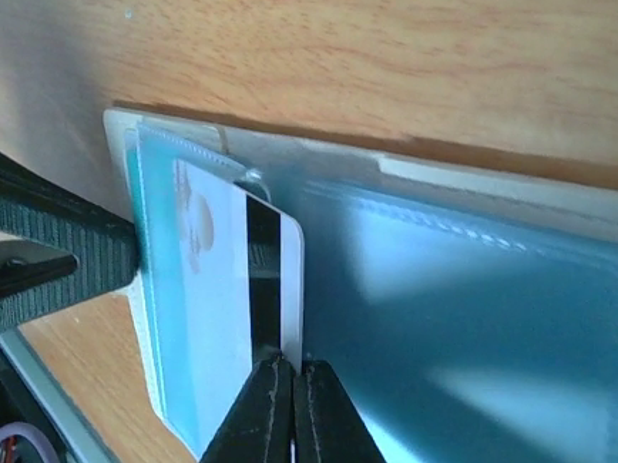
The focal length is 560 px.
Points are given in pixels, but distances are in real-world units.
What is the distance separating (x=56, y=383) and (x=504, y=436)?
0.315 metres

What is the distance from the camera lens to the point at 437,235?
0.275 ft

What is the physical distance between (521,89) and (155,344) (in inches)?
5.22

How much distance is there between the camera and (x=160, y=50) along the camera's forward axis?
12.9cm

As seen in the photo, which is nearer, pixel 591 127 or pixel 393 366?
pixel 591 127

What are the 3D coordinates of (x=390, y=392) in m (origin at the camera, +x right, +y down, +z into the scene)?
(0.014, 0.028, 0.102)

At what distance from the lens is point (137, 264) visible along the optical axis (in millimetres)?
159

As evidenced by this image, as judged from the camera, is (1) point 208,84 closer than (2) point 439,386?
No

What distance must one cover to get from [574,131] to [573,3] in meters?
0.015

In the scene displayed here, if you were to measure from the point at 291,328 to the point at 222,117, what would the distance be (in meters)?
0.048

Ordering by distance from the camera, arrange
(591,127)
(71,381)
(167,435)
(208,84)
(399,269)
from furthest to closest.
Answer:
(71,381) > (167,435) > (208,84) > (399,269) > (591,127)

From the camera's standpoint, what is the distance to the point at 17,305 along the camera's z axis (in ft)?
0.487

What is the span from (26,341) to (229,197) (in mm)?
303

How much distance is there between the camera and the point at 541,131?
2.79 inches

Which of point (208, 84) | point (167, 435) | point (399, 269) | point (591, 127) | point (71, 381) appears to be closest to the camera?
point (591, 127)

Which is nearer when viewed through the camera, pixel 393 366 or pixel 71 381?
pixel 393 366

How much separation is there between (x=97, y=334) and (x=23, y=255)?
0.232 ft

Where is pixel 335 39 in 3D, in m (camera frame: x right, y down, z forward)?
(0.004, -0.032, 0.090)

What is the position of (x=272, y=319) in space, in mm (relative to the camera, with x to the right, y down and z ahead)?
(-7, 17, 108)

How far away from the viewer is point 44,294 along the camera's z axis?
0.150 m

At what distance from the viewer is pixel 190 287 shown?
138 mm

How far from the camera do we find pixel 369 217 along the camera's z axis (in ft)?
0.306

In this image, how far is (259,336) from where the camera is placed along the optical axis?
4.49 inches
